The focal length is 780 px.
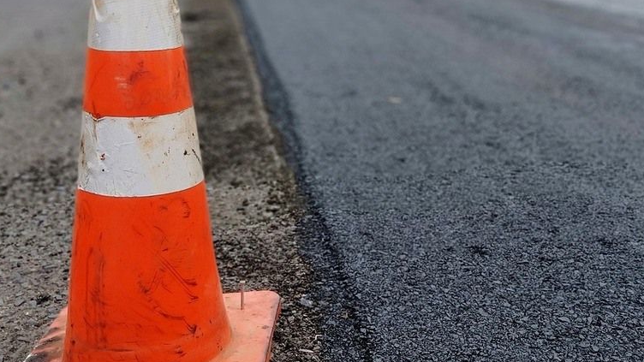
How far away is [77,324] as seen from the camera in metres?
1.76

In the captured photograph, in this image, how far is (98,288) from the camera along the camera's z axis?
174 centimetres

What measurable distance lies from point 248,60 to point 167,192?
3.64 m

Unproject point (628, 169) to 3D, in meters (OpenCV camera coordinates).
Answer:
(1.17, -0.04, 2.89)

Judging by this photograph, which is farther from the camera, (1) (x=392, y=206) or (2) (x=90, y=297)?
(1) (x=392, y=206)

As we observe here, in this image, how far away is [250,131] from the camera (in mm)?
3597

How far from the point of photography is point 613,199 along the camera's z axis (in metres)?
2.60

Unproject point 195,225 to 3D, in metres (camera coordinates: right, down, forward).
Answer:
(-0.28, 0.10, 1.78)

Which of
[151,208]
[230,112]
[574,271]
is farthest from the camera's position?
[230,112]

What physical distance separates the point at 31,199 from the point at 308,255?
3.76 feet

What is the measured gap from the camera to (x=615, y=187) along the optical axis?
271cm

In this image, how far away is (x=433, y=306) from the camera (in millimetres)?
1965

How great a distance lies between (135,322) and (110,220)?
0.22 meters

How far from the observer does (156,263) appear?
1733mm

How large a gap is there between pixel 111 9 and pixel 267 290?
0.83 meters

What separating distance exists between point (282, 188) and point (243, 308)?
90cm

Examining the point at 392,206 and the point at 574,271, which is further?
the point at 392,206

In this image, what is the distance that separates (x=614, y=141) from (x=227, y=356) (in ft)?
6.94

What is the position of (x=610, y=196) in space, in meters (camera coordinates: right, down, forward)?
(0.99, 0.05, 2.63)

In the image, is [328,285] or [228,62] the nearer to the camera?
[328,285]

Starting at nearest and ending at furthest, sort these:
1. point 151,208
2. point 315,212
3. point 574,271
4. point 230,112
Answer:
point 151,208, point 574,271, point 315,212, point 230,112

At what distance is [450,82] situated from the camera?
4408 mm

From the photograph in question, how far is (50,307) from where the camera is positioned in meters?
2.10
